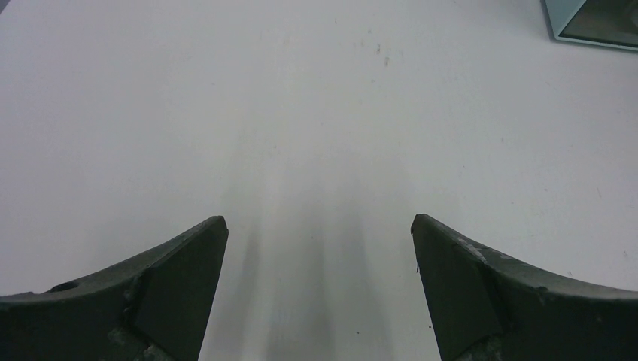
Query: Compare the depth of pixel 391,307 and pixel 547,183; which is closer to the camera? Format: JSON
Result: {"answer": "pixel 391,307"}
Query: Guess how far pixel 377,298 is from the lens. In centimeters, please. Format: JSON
Result: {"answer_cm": 18.7}
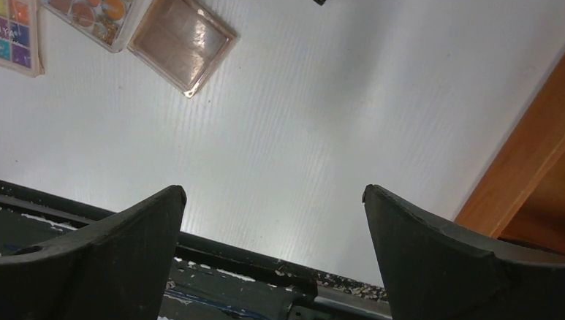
Query: Compare the depth of pixel 385,134 and pixel 274,237; which is closer to the camera? Format: JSON
Result: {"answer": "pixel 385,134"}
Query: Guess how far pixel 89,78 is from the lens. In centimeters, please. Format: JSON
Result: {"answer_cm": 28.6}
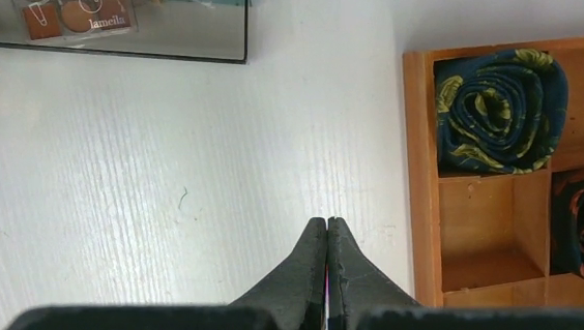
Query: Compare the depth of pixel 177,109 and pixel 353,263; which is closer to the camera? Format: JSON
Result: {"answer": "pixel 353,263"}
Query: Guess how far pixel 229,176 is from the lens. In centimeters, please. Format: JSON
Result: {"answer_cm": 33.4}
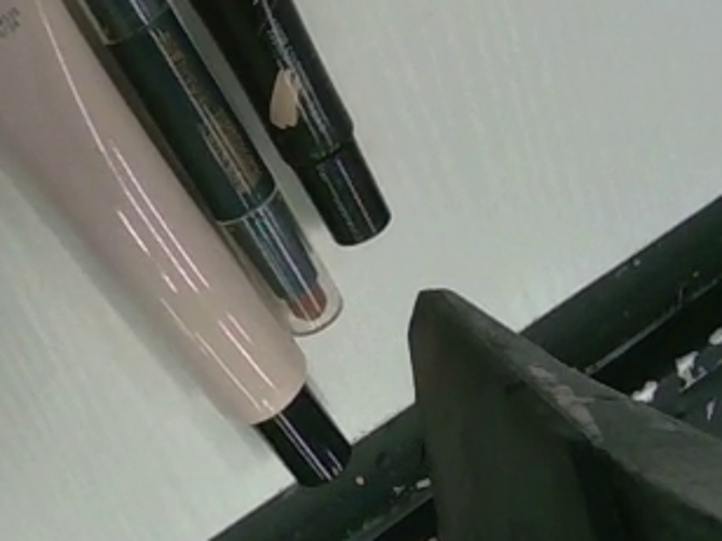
Query: Compare the depth of pixel 24,55 and pixel 610,521; which is closer to the camera? Format: JSON
Result: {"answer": "pixel 610,521"}
Query: Guess how far pixel 540,132 is from the lens. In centimeters, please. Format: JSON
Result: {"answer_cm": 28.3}
